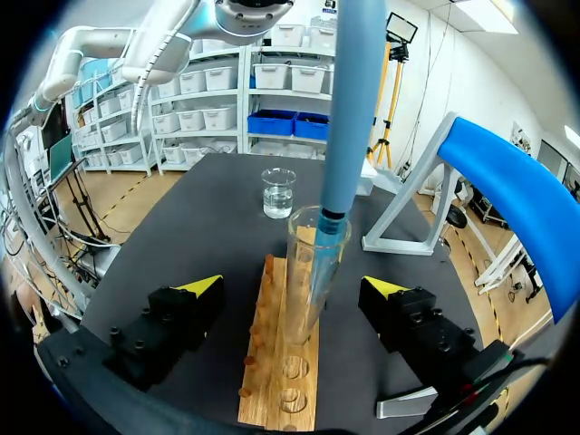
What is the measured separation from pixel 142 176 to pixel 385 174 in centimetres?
278.5

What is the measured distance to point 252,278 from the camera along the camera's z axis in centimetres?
26.7

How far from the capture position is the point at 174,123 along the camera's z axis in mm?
1674

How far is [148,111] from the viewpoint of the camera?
184.1cm

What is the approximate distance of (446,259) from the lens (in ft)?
1.013

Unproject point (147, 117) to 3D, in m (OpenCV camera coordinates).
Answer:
(-2.095, -1.347, 1.881)

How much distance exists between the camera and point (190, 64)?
154.9 centimetres

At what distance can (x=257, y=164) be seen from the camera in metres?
0.580

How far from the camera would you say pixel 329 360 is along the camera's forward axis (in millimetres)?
176

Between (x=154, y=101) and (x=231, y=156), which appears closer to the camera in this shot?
(x=231, y=156)

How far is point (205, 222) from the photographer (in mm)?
352

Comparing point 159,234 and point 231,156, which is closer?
point 159,234

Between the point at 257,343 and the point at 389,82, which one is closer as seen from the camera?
the point at 257,343

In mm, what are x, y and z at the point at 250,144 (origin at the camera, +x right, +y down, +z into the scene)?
(-444, -688, 1849)

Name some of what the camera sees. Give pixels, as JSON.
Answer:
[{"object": "beaker", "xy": [278, 193]}, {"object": "glass test tube", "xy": [313, 263]}, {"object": "wooden rack", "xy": [282, 381]}, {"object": "blue-topped pipette stand", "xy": [517, 198]}]

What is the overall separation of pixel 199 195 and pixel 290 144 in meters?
1.756

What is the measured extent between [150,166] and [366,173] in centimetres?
265.8

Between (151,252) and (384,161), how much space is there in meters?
2.476
